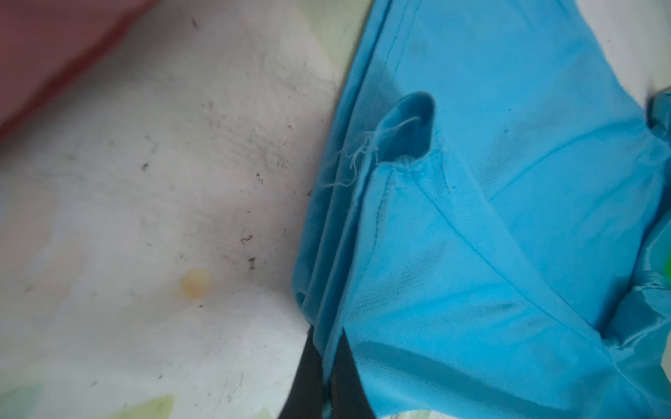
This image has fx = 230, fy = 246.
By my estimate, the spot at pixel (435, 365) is 14 centimeters from the camera.
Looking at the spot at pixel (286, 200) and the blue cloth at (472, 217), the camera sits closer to the spot at pixel (286, 200).
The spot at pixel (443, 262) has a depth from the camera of 13 centimeters.
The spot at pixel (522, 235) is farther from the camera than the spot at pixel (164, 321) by 7 centimeters.
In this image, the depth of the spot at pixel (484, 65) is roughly 15 centimeters.
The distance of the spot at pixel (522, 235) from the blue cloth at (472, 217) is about 6 centimeters.
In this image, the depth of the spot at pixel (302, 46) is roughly 11 centimeters.
